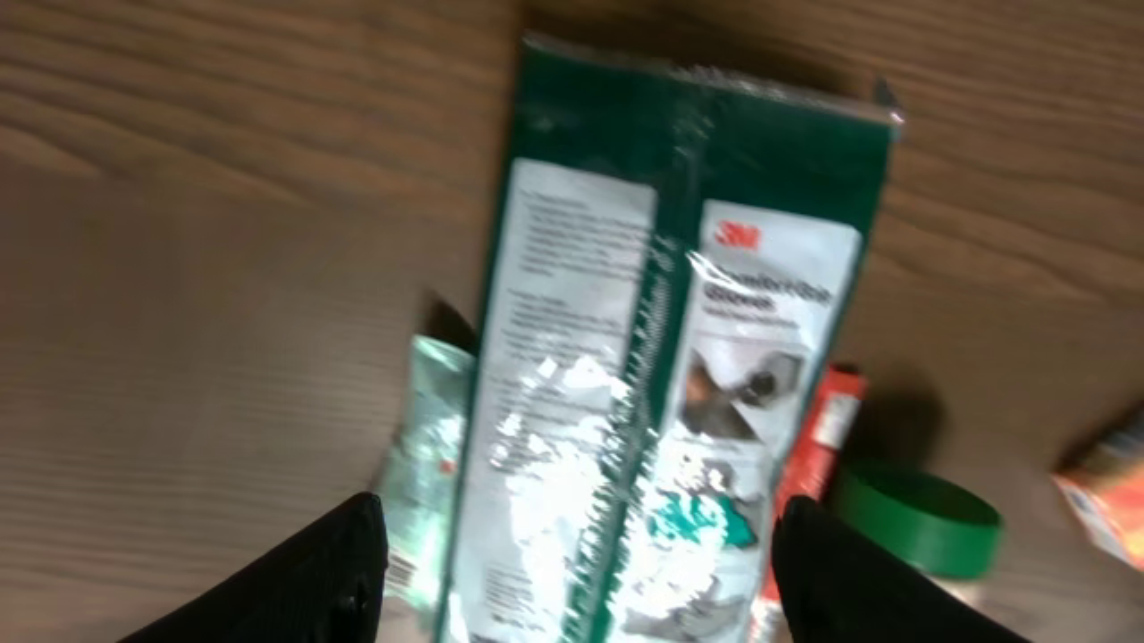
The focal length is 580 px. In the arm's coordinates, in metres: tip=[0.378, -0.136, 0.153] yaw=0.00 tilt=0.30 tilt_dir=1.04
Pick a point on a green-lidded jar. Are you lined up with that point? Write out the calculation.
Green-lidded jar: pixel (932, 524)
Where the gripper would land: (521, 349)
Gap right in the image ≈ 0.160 m
Gap up in the image ≈ -0.071 m
Image right, in the arm's axes = (cos(yaw), sin(yaw)) = (cos(0.00), sin(0.00)) = (1.000, 0.000)
Image up, in the arm's axes = (-sin(yaw), cos(yaw)) = (0.000, 1.000)
Move = gap right × image right + gap up × image up = 0.160 × (1.000, 0.000) + (-0.071) × (0.000, 1.000) = (0.160, -0.071) m
New position = tip + move = (0.378, -0.136) + (0.160, -0.071) = (0.538, -0.207) m
Distance to move = √(0.160² + (-0.071)²) = 0.175 m
Lined up (within 0.02 m)? 0.175 ≥ 0.02, so no
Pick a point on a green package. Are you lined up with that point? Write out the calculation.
Green package: pixel (692, 177)
Where the gripper would land: (521, 349)
Gap right in the image ≈ 0.061 m
Gap up in the image ≈ 0.062 m
Image right, in the arm's axes = (cos(yaw), sin(yaw)) = (cos(0.00), sin(0.00)) = (1.000, 0.000)
Image up, in the arm's axes = (-sin(yaw), cos(yaw)) = (0.000, 1.000)
Move = gap right × image right + gap up × image up = 0.061 × (1.000, 0.000) + 0.062 × (0.000, 1.000) = (0.061, 0.062) m
New position = tip + move = (0.378, -0.136) + (0.061, 0.062) = (0.439, -0.074) m
Distance to move = √(0.061² + 0.062²) = 0.087 m
Lined up (within 0.02 m)? 0.087 ≥ 0.02, so no
